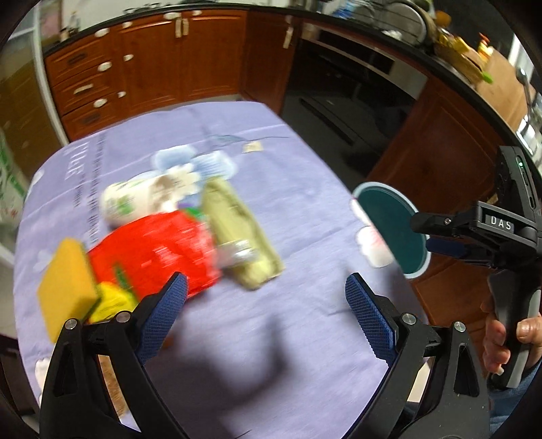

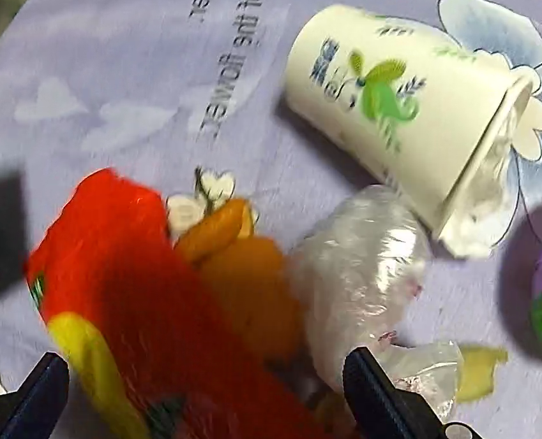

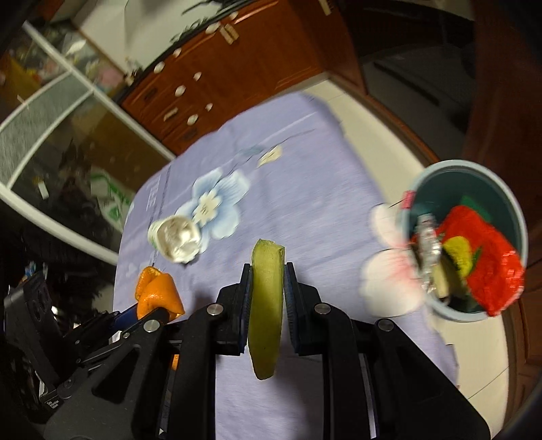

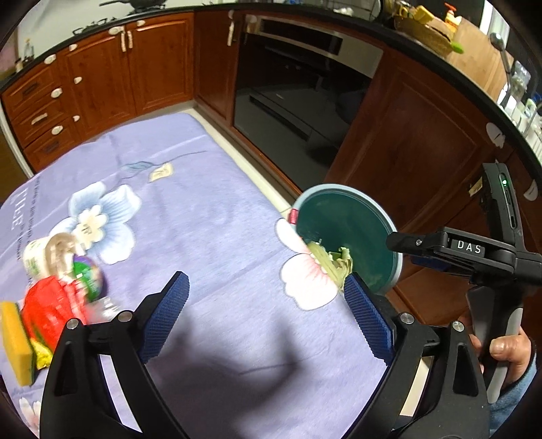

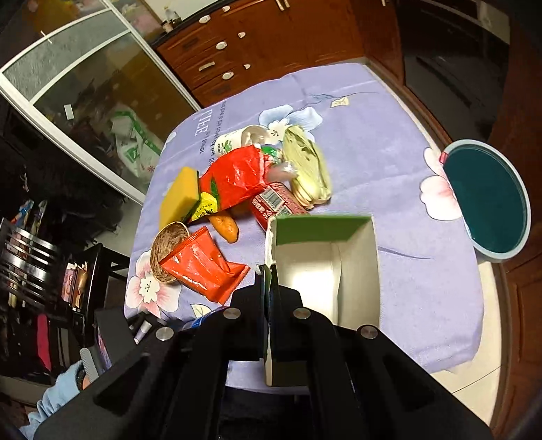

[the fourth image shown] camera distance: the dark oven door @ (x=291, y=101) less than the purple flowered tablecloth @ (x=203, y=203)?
no
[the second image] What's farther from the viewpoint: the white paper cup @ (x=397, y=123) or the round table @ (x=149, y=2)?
the round table
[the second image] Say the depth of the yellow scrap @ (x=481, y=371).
12.9 centimeters
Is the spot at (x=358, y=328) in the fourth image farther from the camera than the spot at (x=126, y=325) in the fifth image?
yes
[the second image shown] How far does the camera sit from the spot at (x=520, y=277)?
14.6 centimeters
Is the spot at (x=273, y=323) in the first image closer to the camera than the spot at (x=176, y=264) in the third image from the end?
yes
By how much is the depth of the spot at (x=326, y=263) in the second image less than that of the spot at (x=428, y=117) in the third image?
33.4 centimeters
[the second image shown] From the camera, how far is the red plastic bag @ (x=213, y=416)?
11.2 centimeters
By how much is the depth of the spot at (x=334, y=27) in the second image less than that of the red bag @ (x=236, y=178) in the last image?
13.1 centimeters
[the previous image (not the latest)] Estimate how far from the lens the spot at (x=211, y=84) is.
95.7 centimeters
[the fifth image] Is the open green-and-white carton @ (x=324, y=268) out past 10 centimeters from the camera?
yes
